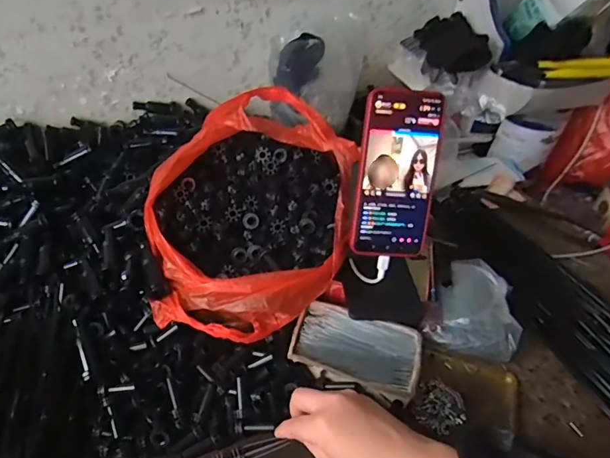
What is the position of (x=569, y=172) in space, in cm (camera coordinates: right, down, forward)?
(43.7, -9.3, 84.8)

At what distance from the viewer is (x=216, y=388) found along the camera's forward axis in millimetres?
437

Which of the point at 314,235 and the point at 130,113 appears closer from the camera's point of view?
the point at 314,235

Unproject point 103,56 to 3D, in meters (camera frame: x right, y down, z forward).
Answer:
(-0.292, -0.246, 0.615)

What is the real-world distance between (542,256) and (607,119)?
1.073 feet

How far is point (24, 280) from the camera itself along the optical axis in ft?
1.536

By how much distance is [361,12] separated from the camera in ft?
2.497

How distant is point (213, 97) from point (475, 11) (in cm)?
44.9

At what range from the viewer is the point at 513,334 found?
50.5cm

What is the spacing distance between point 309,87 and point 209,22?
180 millimetres

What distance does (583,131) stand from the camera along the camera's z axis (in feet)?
2.708

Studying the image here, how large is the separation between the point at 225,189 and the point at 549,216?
0.511 metres

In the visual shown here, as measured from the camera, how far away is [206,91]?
71.9 cm

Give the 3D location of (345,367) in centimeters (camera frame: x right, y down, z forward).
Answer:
(3.9, 14.5, 46.9)

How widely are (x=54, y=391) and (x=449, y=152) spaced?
0.631 meters

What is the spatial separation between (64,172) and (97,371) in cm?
30.1

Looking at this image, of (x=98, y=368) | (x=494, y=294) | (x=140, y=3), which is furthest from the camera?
(x=140, y=3)

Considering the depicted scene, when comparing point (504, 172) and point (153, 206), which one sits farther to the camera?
point (504, 172)

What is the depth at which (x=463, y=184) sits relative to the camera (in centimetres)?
75.6

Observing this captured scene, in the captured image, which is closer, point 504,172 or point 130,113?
point 130,113

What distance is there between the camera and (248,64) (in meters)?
0.731

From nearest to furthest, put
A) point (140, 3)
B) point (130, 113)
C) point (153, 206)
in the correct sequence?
point (153, 206)
point (140, 3)
point (130, 113)

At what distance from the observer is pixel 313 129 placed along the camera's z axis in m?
0.507
